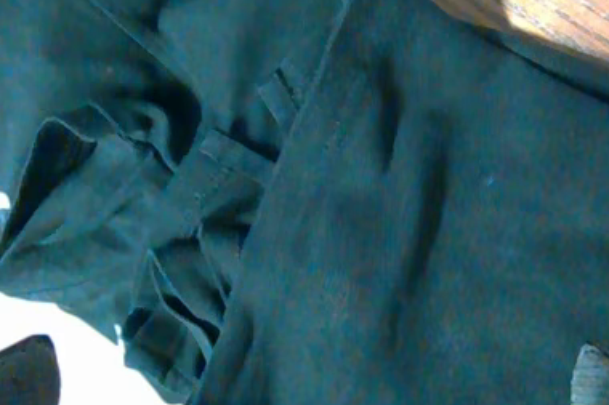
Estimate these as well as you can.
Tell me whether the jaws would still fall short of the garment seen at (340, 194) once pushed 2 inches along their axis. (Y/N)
Y.
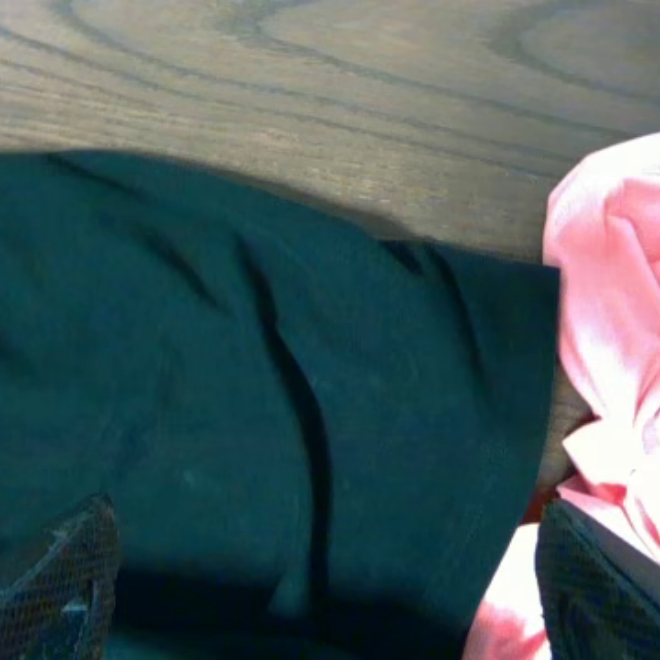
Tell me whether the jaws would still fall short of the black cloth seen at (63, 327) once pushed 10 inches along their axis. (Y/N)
N.
